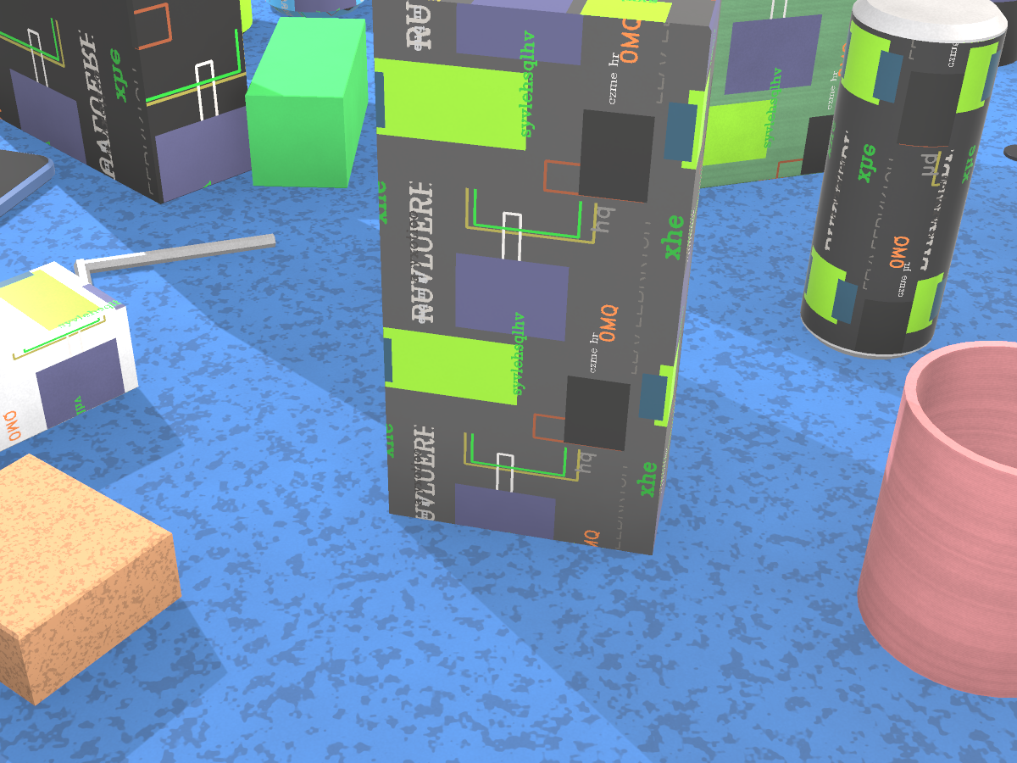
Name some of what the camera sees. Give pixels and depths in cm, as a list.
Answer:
- block (308, 103): 60.9 cm
- box (72, 576): 36.6 cm

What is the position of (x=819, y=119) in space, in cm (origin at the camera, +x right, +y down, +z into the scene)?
(15.2, -12.8, 64.2)

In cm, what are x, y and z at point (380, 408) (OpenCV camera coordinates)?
(-4.7, 1.0, 48.2)

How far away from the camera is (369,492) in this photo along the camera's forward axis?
44.1 centimetres

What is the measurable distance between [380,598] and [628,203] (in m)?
0.14

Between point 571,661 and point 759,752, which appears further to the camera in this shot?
point 571,661

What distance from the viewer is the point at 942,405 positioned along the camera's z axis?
39.1 cm

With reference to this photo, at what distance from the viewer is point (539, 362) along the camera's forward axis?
1.268 feet

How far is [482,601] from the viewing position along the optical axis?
0.40 meters

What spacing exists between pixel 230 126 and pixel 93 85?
0.06 m

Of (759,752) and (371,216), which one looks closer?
(759,752)

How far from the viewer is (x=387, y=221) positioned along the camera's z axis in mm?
372

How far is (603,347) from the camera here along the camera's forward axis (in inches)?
14.92

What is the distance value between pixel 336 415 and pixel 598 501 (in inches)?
4.54

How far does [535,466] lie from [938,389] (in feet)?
0.40

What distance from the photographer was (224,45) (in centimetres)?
60.5

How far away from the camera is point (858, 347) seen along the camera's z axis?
1.679ft

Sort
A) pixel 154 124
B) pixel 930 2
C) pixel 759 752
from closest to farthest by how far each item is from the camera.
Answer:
pixel 759 752
pixel 930 2
pixel 154 124
